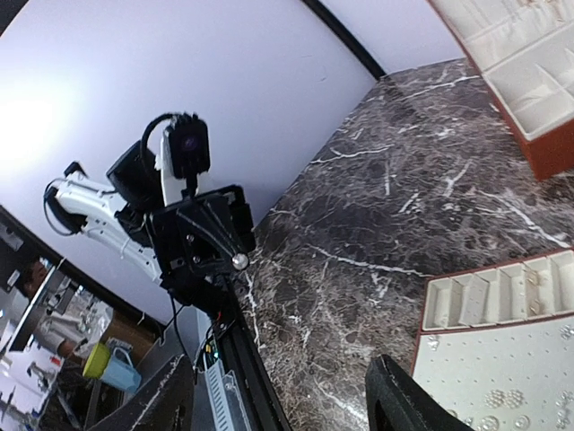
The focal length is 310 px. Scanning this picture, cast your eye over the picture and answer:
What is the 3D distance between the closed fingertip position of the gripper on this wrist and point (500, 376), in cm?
19.3

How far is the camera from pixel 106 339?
0.748 meters

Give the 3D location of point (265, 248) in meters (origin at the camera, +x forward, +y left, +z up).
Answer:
(0.679, 0.030, -0.071)

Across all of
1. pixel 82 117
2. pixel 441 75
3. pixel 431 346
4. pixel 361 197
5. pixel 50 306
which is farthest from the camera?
pixel 50 306

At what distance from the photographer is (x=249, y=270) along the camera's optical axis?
665mm

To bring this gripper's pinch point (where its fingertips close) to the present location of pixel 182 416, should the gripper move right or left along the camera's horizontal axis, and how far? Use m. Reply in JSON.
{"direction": "left", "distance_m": 0.031}

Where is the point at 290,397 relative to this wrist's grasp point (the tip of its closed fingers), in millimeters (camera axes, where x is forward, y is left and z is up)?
(249, -15, -176)

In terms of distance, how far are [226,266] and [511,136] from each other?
1.264 feet

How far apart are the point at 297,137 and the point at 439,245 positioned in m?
0.578

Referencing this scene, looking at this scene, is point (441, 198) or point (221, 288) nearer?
point (441, 198)

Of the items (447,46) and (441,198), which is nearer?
(441,198)

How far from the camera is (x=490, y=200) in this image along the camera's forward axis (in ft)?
0.977

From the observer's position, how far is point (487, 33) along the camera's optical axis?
310 mm

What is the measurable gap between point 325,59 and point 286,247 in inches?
22.26

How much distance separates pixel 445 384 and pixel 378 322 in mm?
129

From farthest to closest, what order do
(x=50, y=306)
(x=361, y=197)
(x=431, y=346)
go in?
1. (x=50, y=306)
2. (x=361, y=197)
3. (x=431, y=346)

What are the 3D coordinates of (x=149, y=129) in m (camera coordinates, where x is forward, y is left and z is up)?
(0.265, 0.122, 0.081)

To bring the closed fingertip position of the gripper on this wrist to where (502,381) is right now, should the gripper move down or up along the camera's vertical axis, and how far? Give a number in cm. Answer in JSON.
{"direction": "down", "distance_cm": 7.0}

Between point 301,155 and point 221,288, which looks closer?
point 221,288

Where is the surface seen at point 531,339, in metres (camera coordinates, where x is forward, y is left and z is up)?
(0.163, -0.190, -0.093)

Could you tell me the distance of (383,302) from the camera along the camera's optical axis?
0.339m

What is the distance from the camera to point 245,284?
0.639 metres

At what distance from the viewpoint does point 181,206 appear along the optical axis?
261mm

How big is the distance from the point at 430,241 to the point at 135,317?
0.787 meters

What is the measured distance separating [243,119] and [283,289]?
46.7 cm

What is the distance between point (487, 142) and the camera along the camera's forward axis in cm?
34.8

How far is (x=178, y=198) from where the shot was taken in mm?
279
